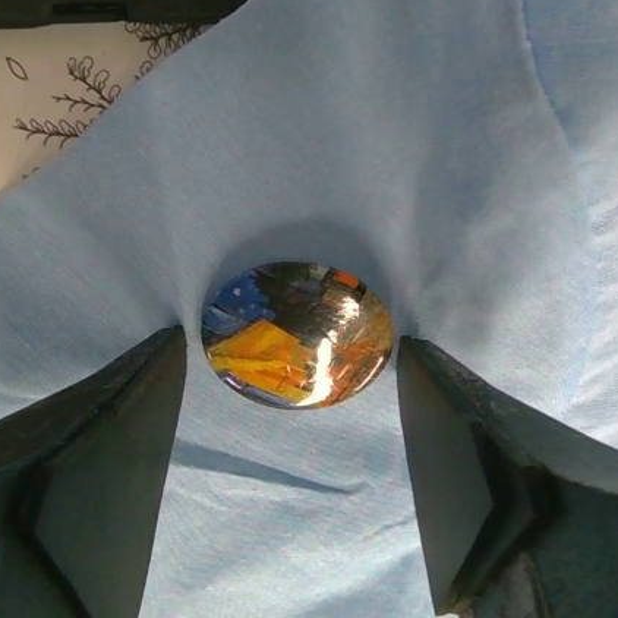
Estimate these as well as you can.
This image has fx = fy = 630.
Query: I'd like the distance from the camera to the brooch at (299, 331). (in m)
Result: ~0.139 meters
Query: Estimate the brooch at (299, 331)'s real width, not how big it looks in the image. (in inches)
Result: ~1.7 inches
